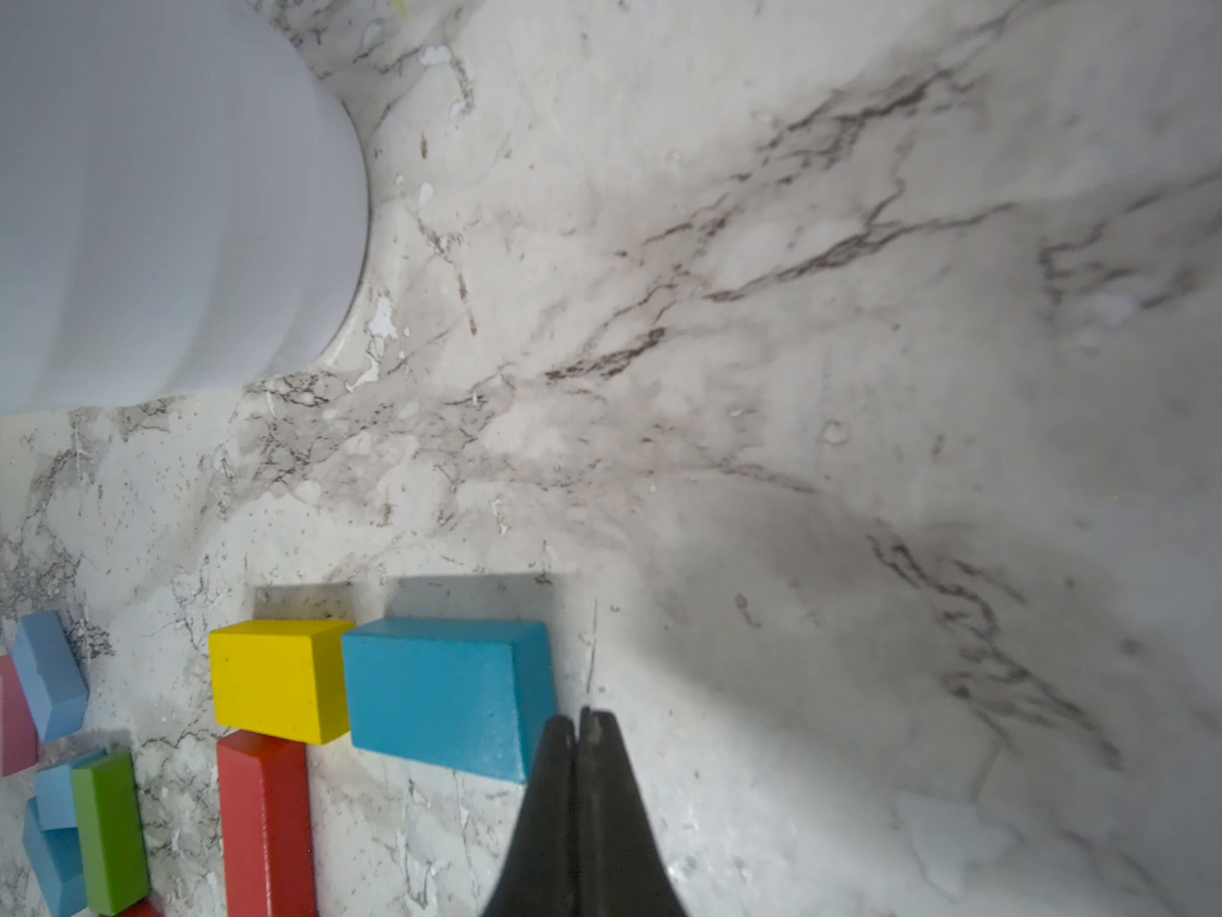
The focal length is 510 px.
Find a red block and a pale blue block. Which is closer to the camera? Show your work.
Red block: at (259, 762), depth ~ 16.3 cm
Pale blue block: at (55, 778), depth ~ 26.1 cm
Comparison: 16.3 < 26.1
Closer to the camera: red block
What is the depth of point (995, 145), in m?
0.081
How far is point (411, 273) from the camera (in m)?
0.144
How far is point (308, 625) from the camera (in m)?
0.160
